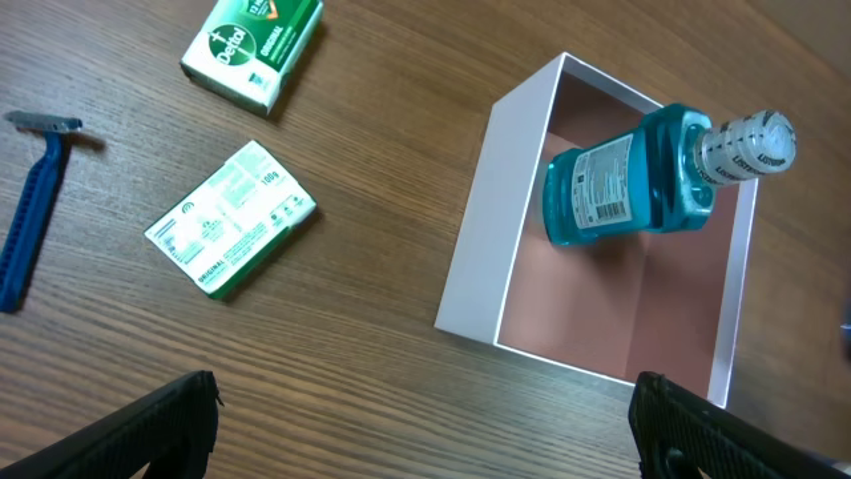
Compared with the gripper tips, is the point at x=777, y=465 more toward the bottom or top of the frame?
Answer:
The point at x=777, y=465 is nearer the bottom of the frame than the gripper tips.
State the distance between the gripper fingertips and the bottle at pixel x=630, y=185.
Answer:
23.0 cm, roughly.
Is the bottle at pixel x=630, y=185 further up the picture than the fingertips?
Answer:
Yes.
